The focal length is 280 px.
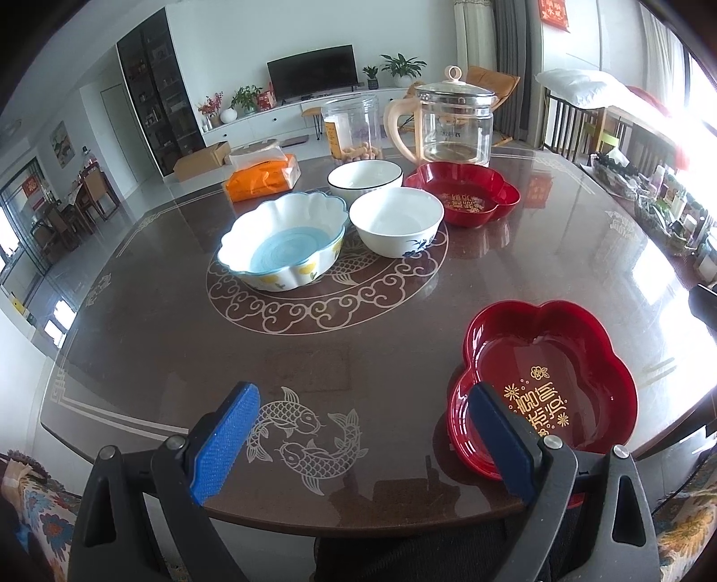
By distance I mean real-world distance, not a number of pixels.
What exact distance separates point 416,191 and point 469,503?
13.60 inches

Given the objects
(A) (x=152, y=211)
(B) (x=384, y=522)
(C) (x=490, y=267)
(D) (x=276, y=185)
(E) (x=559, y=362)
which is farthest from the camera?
(A) (x=152, y=211)

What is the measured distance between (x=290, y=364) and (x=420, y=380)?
4.92 inches

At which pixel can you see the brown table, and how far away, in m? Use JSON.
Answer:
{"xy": [359, 331], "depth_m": 0.275}

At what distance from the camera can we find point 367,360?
0.255 m

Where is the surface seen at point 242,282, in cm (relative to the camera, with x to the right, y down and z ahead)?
(-16.3, -3.4, 34.7)

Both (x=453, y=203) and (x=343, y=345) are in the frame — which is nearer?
(x=343, y=345)

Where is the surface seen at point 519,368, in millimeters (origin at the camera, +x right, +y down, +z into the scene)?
(137, 53, 211)

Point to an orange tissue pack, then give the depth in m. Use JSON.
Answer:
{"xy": [265, 173], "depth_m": 0.477}

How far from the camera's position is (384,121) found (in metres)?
0.415

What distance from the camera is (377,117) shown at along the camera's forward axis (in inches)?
17.00

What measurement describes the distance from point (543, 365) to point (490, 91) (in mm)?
469

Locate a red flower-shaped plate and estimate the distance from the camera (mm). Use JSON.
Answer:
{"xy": [547, 381], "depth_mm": 197}

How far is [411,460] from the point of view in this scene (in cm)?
19.3

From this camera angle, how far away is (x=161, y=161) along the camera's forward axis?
2.342 meters

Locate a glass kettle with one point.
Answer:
[451, 123]

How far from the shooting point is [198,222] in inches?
19.29

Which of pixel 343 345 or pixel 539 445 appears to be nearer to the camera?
pixel 539 445

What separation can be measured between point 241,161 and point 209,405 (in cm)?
46.9

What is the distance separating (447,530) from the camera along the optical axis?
163 millimetres

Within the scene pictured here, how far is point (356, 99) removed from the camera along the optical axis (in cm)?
40.7
